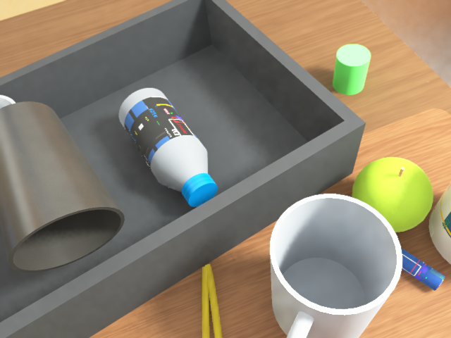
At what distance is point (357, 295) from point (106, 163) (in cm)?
27.6

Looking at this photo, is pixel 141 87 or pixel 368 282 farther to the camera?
pixel 141 87

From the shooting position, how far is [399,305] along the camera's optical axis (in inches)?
12.89

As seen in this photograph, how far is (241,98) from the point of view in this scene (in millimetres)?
467

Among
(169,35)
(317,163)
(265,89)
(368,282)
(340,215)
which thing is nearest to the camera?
(340,215)

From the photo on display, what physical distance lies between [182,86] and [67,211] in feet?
0.853

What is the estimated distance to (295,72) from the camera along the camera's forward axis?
380mm

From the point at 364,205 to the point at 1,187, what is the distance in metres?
0.245

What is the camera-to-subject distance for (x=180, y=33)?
1.598ft

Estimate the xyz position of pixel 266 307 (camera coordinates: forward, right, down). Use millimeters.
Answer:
(337, 33, 113)

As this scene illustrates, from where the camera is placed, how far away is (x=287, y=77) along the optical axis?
392 millimetres

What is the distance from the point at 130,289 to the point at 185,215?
74mm

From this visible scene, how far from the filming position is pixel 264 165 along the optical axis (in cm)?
41.2

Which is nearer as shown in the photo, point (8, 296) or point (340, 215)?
point (340, 215)

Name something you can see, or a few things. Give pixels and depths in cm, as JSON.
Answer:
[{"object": "cup", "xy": [49, 193], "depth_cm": 27.3}, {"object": "bottle", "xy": [168, 145], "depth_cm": 37.0}]

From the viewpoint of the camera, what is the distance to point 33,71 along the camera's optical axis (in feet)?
1.383

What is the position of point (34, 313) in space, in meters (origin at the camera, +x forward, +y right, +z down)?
(0.277, -0.128, 0.097)

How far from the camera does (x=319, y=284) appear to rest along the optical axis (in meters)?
0.339
